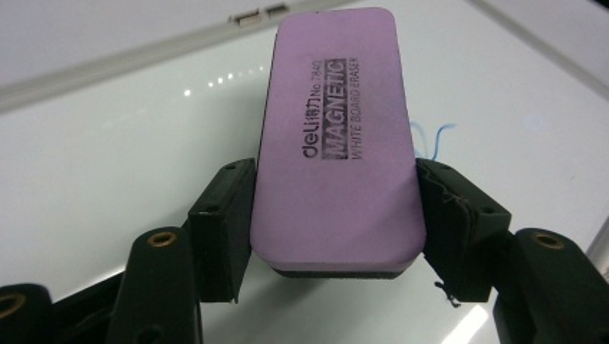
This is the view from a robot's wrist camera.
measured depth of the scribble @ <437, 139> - 19.6 cm
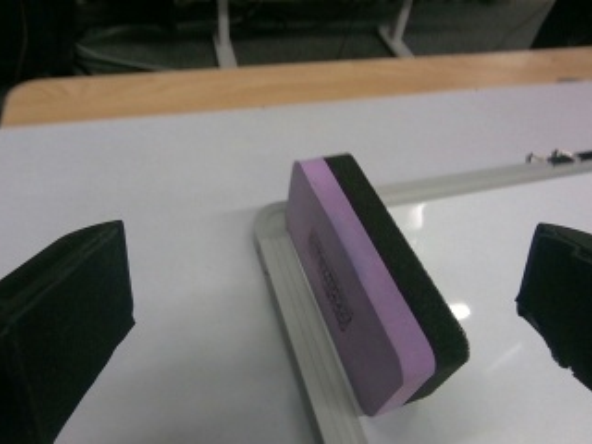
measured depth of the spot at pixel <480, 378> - 18.2 cm
